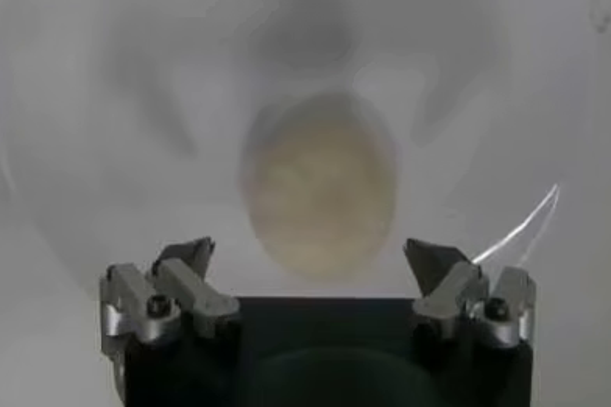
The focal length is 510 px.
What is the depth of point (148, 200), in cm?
27.9
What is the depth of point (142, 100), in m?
0.276
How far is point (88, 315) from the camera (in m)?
0.277
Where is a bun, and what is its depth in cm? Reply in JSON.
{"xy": [320, 183], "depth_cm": 28.9}
